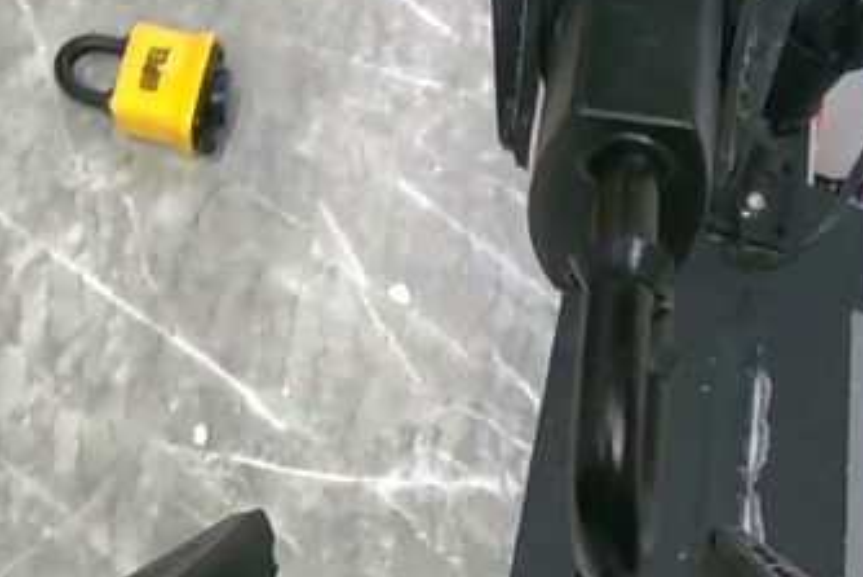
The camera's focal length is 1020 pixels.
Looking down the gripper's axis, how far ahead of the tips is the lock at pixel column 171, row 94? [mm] 282 mm
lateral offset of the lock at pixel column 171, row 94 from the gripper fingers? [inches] 5.6 in left
